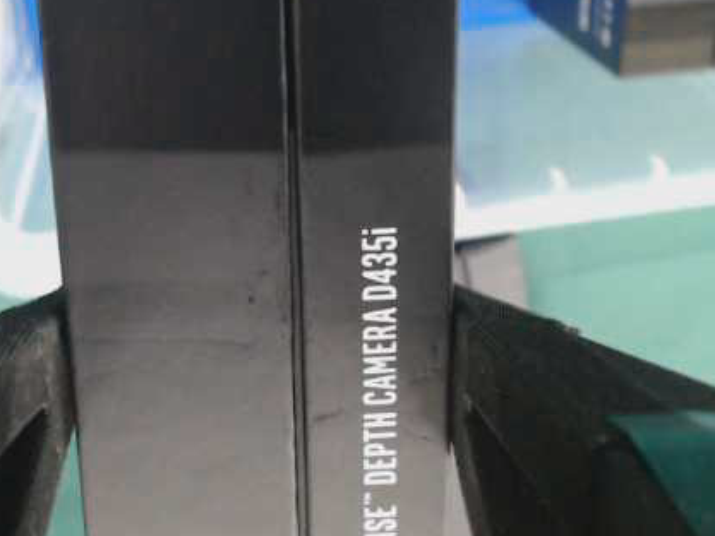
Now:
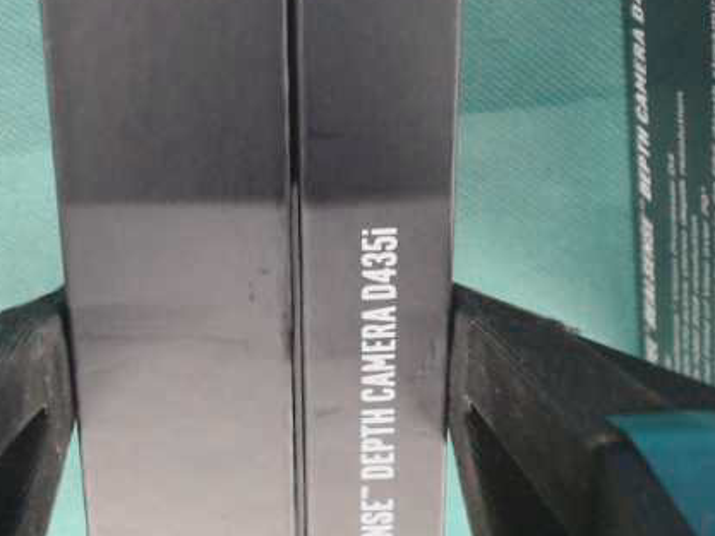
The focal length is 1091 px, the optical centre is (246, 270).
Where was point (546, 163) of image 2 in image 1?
hidden
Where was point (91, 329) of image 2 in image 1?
moved
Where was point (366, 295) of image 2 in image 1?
moved
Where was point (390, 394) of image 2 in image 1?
moved
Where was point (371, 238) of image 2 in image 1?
moved
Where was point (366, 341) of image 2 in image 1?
moved
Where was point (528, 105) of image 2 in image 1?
hidden
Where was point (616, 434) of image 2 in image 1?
on the gripper
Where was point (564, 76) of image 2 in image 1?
hidden
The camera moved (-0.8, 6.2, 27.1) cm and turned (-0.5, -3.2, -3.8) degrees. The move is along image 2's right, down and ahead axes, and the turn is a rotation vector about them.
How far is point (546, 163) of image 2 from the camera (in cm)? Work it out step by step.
Same point in image 1: hidden, so can't triangulate
Estimated depth ≈ 24.7 cm
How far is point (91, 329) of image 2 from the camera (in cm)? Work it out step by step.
Same point in image 1: it moved, so can't triangulate
Estimated depth ≈ 14.1 cm
